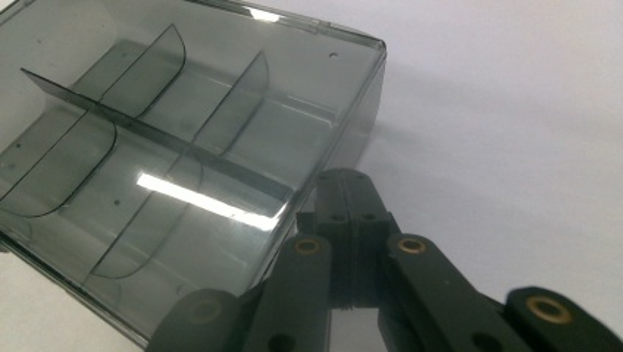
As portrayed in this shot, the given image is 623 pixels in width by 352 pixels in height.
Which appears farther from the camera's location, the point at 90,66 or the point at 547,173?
the point at 90,66

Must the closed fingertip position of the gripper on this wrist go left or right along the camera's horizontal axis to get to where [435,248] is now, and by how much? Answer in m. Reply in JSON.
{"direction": "right", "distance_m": 0.018}

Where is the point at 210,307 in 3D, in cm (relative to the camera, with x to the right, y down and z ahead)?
(-1.7, 2.3, 5.5)

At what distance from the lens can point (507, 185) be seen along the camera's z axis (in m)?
0.14

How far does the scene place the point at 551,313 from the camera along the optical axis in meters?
0.05

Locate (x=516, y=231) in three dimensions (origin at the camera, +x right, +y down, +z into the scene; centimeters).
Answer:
(8.3, 2.3, 12.9)

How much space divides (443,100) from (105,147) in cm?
17.9

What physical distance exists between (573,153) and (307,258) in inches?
5.59

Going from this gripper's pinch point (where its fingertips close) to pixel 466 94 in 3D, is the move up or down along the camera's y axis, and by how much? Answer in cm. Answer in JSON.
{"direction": "up", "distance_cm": 4.8}

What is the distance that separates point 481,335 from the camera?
1.84 inches

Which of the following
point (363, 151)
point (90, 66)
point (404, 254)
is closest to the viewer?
point (404, 254)

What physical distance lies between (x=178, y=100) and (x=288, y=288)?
0.15 metres

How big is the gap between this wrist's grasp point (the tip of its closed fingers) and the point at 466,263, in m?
0.06

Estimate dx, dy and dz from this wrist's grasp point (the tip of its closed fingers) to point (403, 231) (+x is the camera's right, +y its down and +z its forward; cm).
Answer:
(3.0, 1.7, 2.1)

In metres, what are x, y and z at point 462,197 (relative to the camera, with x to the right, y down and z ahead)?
(0.065, 0.009, 0.137)

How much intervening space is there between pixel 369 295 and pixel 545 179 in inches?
4.23

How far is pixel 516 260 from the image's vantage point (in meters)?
0.12

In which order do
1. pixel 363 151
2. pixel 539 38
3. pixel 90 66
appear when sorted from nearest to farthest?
pixel 363 151 < pixel 539 38 < pixel 90 66

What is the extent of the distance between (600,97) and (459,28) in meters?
0.08

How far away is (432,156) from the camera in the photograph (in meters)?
0.15

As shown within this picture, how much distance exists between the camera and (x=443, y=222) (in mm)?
134

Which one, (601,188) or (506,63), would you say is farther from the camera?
(506,63)

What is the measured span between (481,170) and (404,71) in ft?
0.22

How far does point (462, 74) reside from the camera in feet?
0.55

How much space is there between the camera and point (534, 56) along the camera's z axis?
0.17 m

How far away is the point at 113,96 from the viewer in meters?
0.19

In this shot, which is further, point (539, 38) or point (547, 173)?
point (539, 38)
